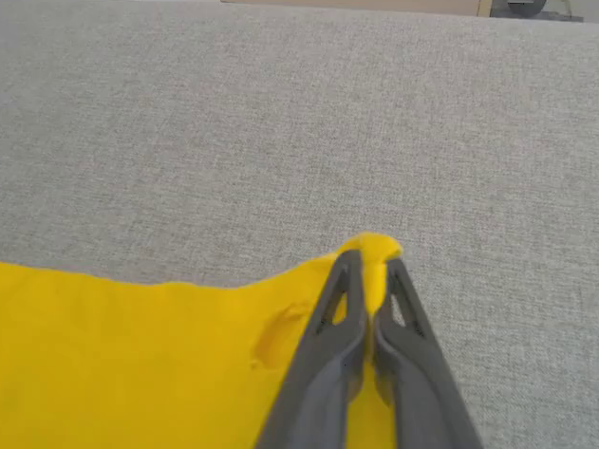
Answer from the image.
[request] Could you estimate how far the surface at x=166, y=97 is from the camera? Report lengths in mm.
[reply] Around 244mm.
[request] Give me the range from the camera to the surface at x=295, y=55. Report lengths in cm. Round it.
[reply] Around 25cm.
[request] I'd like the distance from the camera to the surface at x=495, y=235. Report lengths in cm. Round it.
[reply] Around 18cm.
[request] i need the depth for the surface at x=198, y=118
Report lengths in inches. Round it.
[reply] Around 9in.
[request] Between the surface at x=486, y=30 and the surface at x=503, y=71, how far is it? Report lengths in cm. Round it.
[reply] Around 4cm.
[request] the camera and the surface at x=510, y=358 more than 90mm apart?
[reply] Yes.
